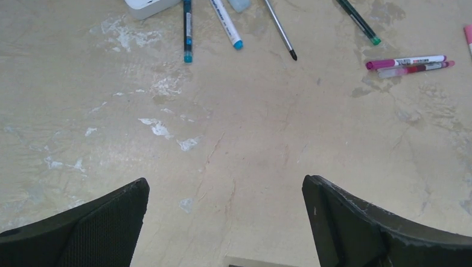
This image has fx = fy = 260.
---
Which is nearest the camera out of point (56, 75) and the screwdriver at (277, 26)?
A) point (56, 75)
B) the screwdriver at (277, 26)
A)
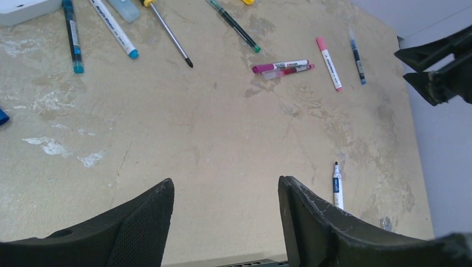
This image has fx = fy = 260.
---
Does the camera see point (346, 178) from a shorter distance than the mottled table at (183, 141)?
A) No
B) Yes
A)
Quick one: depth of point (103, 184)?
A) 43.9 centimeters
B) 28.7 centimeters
B)
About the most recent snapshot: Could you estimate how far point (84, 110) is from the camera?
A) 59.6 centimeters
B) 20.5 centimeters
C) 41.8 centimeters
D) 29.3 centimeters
D)
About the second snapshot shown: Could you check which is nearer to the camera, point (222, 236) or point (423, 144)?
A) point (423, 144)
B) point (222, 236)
B)
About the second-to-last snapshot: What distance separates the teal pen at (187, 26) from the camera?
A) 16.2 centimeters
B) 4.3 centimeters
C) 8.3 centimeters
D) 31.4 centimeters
D)
